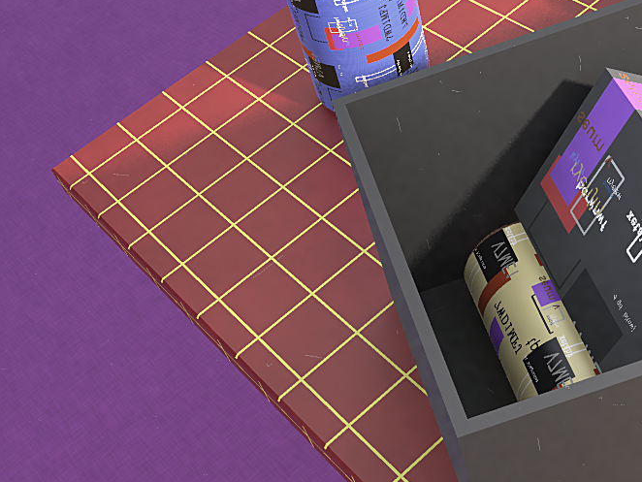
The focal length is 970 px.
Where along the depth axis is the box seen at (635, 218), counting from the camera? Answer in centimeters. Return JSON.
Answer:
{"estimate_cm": 45.0}
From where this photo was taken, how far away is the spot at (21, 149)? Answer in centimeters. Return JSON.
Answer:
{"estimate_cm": 229.7}
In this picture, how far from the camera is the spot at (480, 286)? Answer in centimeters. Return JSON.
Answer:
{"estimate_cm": 54.0}
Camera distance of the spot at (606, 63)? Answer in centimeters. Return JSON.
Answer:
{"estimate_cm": 50.4}
